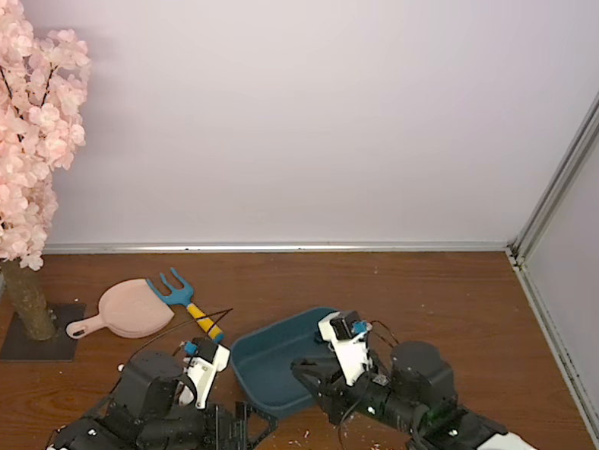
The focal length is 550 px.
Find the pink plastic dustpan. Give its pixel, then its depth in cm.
(128, 308), 113.5 cm
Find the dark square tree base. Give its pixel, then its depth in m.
(61, 346), 1.073 m
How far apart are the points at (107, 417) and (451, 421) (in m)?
0.400
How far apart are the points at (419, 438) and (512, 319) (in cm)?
61.5
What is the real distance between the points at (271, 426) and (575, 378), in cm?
71.3
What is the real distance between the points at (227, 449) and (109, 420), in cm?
15.3
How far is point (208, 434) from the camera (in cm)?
69.2
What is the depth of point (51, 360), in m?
1.059
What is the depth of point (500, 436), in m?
0.596
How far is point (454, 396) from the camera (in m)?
0.638
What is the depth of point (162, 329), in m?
1.094
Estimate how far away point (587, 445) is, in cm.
94.5
